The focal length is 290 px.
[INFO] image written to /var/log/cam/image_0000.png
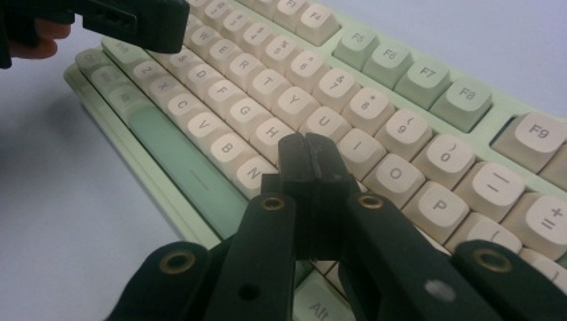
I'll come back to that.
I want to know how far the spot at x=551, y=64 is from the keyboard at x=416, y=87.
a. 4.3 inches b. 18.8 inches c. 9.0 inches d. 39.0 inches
a
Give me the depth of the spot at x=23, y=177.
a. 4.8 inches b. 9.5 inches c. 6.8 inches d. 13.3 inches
c
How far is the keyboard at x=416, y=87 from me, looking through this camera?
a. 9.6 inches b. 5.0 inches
b
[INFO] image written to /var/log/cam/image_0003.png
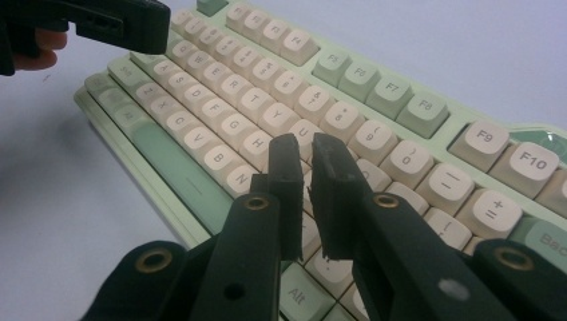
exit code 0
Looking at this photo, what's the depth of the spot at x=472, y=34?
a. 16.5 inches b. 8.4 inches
b
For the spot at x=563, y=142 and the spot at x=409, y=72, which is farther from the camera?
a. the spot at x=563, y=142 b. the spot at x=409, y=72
b
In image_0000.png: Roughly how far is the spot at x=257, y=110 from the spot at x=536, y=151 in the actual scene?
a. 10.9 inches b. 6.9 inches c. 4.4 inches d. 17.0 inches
c
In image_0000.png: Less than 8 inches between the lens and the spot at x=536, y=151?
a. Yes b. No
a
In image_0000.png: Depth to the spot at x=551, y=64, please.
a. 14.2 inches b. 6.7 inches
b
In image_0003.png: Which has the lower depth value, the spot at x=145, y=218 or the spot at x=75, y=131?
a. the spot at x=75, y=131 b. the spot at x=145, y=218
b
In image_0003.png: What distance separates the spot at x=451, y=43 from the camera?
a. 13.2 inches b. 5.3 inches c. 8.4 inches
c
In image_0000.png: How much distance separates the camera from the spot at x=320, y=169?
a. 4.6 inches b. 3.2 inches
b
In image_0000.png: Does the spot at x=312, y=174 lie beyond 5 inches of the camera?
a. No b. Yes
a
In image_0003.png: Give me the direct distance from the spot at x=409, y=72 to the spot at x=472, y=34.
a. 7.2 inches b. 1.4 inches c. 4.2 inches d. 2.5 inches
d
